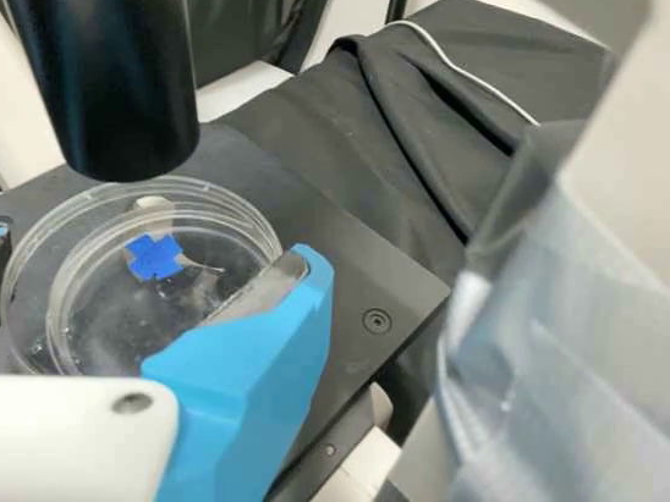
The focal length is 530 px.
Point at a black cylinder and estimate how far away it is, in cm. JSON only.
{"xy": [103, 28], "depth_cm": 13.8}
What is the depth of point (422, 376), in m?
0.399
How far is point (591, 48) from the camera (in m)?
0.792
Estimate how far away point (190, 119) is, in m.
0.176
